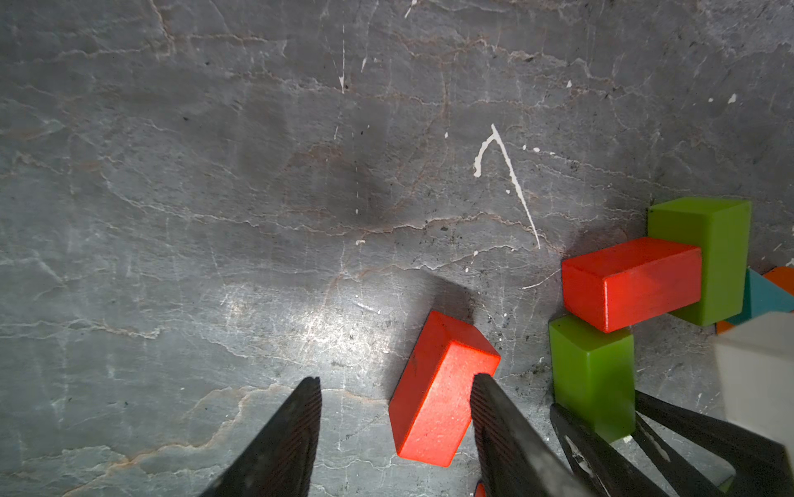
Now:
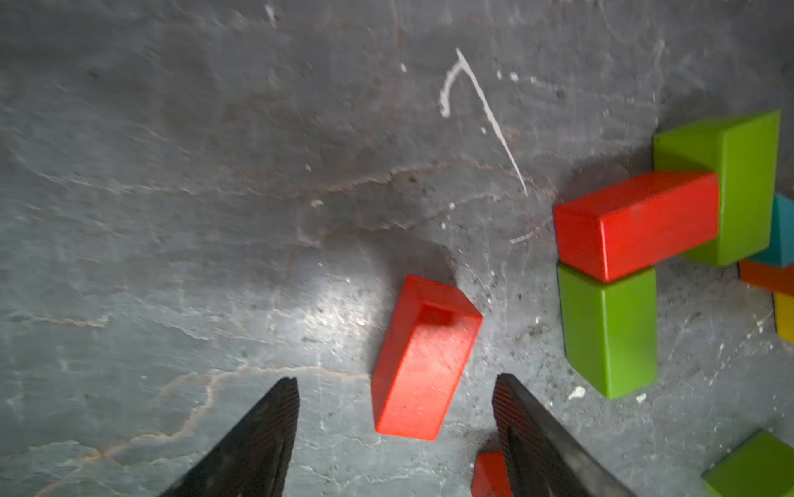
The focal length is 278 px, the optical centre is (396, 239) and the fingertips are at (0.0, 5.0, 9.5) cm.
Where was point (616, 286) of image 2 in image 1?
[613, 336]
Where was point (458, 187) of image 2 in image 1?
[482, 237]
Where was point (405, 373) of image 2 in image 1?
[429, 403]
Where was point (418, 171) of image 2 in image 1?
[450, 221]
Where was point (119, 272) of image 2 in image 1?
[177, 290]
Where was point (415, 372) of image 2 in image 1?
[438, 402]
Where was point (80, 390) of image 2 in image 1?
[121, 397]
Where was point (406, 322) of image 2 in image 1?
[431, 354]
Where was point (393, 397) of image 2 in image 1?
[416, 424]
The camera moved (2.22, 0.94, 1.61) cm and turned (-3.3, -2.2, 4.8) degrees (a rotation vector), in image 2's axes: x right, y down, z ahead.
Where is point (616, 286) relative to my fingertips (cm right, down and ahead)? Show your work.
Match in image 1: (613, 336)
Lens distortion: small
Corrected for the turn = (613, 336) rotated by (3.3, 2.2, -4.8) degrees = (634, 302)
Shift in x = 634 - 616 = 18 px
Pixels from centre = 634 - 396 = 238 px
Depth = (focal length * move right - pixels from centre * move ahead) / shift = (278 * 2.22 - 238 * 1.61) / 18 = (617.16 - 383.18) / 18 = 233.98 / 18 = 13.0 cm
Right of the camera = (x - centre x) * depth / focal length = (616 - 396) * 13.0 / 278 = 10.3 cm
Down from the camera = (y - centre y) * depth / focal length = (286 - 239) * 13.0 / 278 = 2.2 cm
Offset = (right, down, depth) - fingertips = (10.3, 2.2, 13.0) - (0.0, 5.0, 9.5) = (10.3, -2.8, 3.5) cm
Between the fingers? no
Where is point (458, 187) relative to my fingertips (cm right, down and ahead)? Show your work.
Match in image 1: (482, 237)
Lens distortion: small
Corrected for the turn = (482, 237) rotated by (3.3, 2.2, -4.8) degrees = (493, 213)
Shift in x = 493 - 458 = 35 px
Pixels from centre = 493 - 396 = 97 px
Depth = (focal length * move right - pixels from centre * move ahead) / shift = (278 * 2.22 - 97 * 1.61) / 35 = (617.16 - 156.17) / 35 = 460.99 / 35 = 13.2 cm
Right of the camera: about 3.0 cm
Down from the camera: about -2.3 cm
Offset = (right, down, depth) - fingertips = (3.0, -2.3, 13.2) - (0.0, 5.0, 9.5) = (3.0, -7.3, 3.7) cm
Between the fingers? no
